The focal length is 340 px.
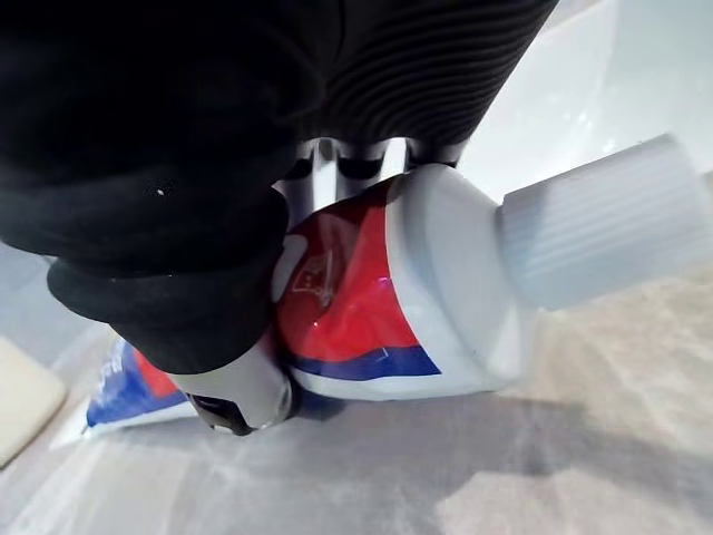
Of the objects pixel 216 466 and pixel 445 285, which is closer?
pixel 445 285

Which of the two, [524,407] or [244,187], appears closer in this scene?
[244,187]

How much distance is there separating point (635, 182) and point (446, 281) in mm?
35

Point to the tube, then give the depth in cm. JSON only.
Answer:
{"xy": [379, 290], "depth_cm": 6.8}

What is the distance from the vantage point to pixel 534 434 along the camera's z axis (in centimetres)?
7.7

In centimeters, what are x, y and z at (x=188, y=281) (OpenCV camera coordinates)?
(-2.9, 0.1, 6.2)

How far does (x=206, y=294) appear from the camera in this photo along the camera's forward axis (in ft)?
0.211

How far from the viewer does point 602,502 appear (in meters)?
0.064

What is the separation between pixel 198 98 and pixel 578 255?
68mm

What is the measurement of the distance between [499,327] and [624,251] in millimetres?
25

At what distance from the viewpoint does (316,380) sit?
8.4 cm

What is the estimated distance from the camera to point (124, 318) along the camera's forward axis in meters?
0.066

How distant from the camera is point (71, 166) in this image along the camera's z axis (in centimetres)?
4.3

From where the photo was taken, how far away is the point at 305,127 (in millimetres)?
67

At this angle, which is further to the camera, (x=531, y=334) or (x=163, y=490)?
(x=163, y=490)

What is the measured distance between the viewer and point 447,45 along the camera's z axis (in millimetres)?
51

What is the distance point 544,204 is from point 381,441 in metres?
0.073

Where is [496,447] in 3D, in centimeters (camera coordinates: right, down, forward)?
(3.4, 3.9, 7.8)
